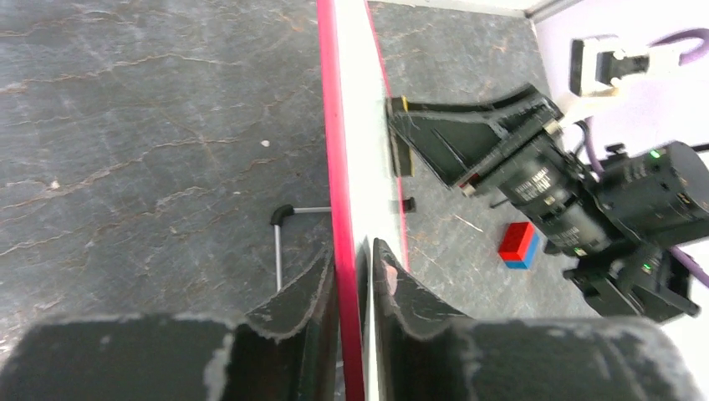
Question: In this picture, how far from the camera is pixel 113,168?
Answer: 10.3 inches

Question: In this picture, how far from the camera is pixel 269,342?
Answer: 1.6 inches

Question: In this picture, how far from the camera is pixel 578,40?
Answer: 10.2 inches

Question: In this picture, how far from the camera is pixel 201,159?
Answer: 11.8 inches

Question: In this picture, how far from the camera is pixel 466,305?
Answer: 19.2 inches

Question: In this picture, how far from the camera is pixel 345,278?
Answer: 4.3 inches

